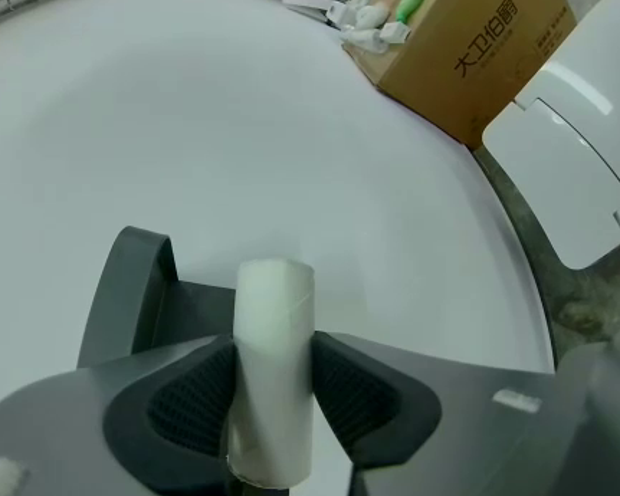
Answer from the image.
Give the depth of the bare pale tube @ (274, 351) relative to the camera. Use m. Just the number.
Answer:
0.09
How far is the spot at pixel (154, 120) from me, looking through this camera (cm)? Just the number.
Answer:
20
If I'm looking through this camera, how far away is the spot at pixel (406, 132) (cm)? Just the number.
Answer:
53
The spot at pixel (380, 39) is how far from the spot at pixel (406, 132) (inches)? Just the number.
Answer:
16
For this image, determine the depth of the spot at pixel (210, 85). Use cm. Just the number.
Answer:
27
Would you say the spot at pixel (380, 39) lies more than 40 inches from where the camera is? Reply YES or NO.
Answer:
NO
